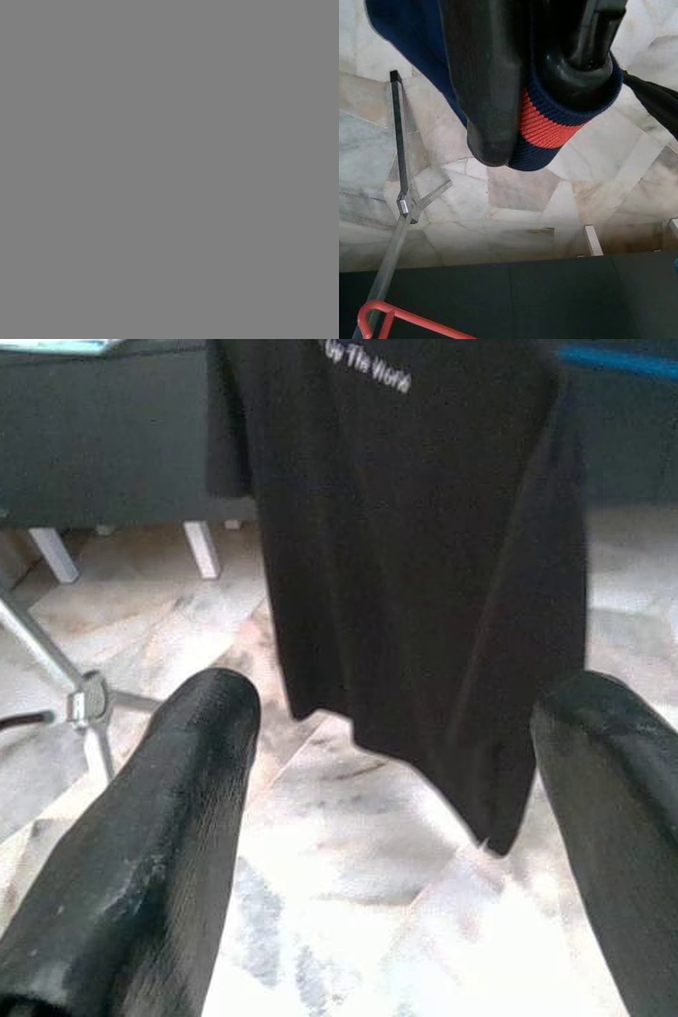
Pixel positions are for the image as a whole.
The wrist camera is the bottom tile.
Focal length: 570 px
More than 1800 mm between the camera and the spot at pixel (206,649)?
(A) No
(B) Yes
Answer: (A)
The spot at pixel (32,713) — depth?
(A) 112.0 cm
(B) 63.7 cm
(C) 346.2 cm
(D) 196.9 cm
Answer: (A)
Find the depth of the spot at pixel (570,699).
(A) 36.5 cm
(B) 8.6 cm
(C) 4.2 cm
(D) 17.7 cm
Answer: (B)
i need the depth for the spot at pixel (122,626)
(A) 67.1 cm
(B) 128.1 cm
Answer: (B)
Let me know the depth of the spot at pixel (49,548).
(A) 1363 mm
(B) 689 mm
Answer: (A)
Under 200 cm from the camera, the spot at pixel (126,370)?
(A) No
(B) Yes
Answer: (B)
